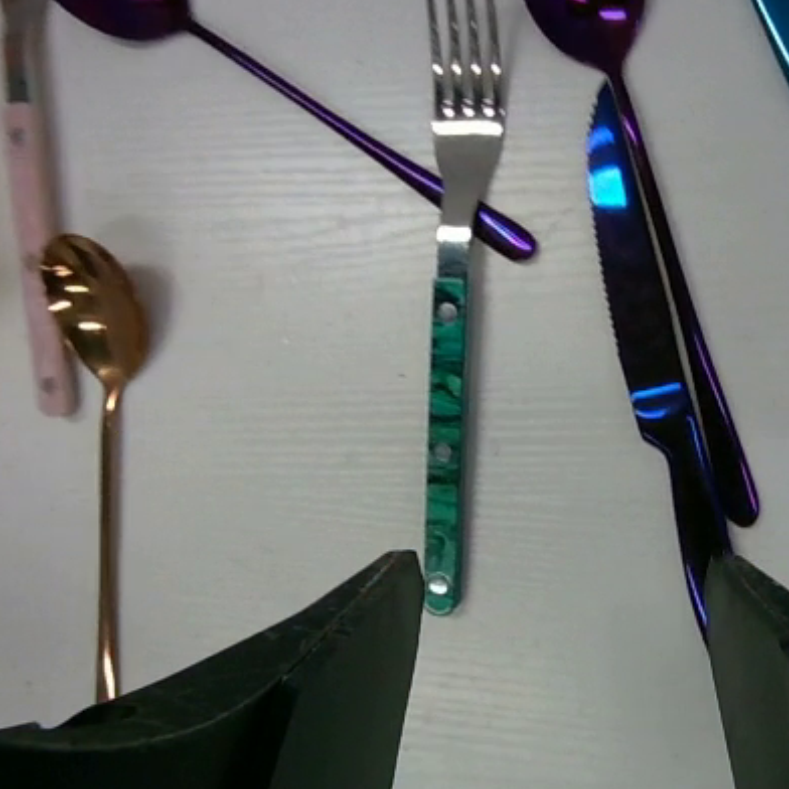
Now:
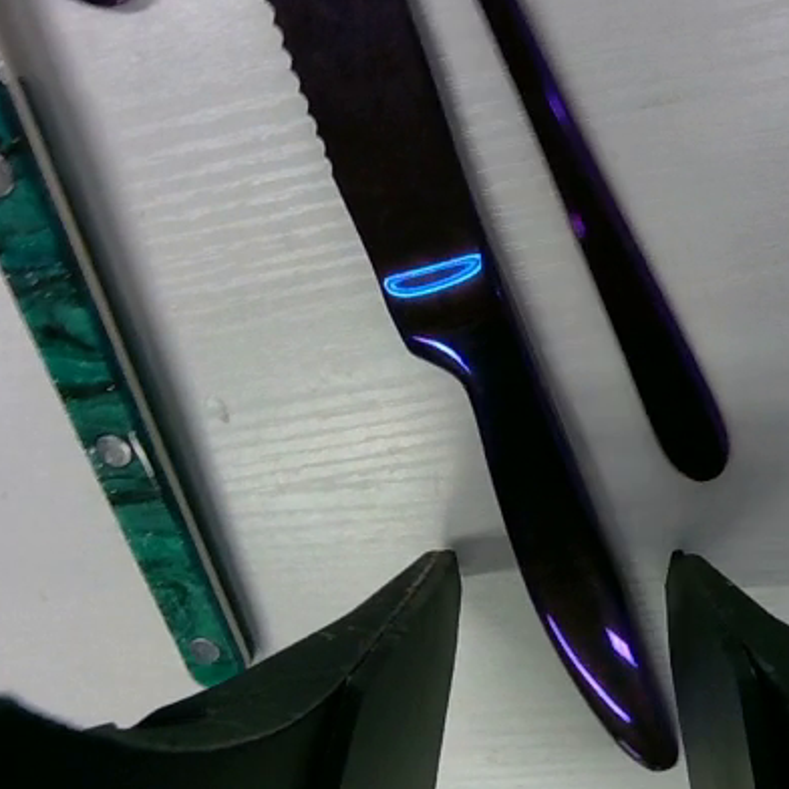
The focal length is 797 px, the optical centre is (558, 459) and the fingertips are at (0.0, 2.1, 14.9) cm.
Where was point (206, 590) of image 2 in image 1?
[455, 544]
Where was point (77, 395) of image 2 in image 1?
[438, 419]
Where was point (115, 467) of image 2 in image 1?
[439, 461]
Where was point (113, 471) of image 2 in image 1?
[436, 463]
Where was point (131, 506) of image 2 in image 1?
[438, 485]
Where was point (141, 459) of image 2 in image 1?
[454, 461]
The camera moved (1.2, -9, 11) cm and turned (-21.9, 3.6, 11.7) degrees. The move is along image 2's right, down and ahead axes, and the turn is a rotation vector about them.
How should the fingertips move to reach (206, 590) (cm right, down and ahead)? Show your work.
Same point in image 1: (455, 544)
Lens distortion: small
With the camera's turn undone = (455, 544) rotated by (21.9, -3.6, -11.7) degrees = (388, 261)
Shift in y = 261 - 590 = -329 px
Pixels from centre = 261 - 459 = -198 px
Depth = (focal length * move down - pixels from centre * move ahead) / shift = (797 * (-9) - (-198) * 11) / (-329) = (-7173 - (-2178)) / (-329) = -4995 / (-329) = 15.2 cm
Right of the camera = (x - centre x) * depth / focal length = (206 - 558) * 15.2 / 797 = -6.7 cm
Down from the camera = (y - centre y) * depth / focal length = (590 - 459) * 15.2 / 797 = 2.5 cm
From the fingertips = (right, down, depth) - fingertips = (-6.7, 2.5, 15.2) - (0.0, 2.1, 14.9) = (-6.7, 0.4, 0.3) cm
Would the fingertips close on that exact spot? no
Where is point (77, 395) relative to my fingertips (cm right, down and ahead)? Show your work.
Same point in image 1: (438, 419)
Lens distortion: small
With the camera's turn undone = (438, 419) rotated by (21.9, -3.6, -11.7) degrees = (332, 126)
Shift in y = 126 - 395 = -269 px
Pixels from centre = 126 - 459 = -333 px
Depth = (focal length * move down - pixels from centre * move ahead) / shift = (797 * (-9) - (-333) * 11) / (-269) = (-7173 - (-3663)) / (-269) = -3510 / (-269) = 13.0 cm
Right of the camera: about -8.0 cm
Down from the camera: about -1.1 cm
From the fingertips = (right, down, depth) - fingertips = (-8.0, -1.1, 13.0) - (0.0, 2.1, 14.9) = (-8.0, -3.2, -1.9) cm
Would the fingertips close on that exact spot? no
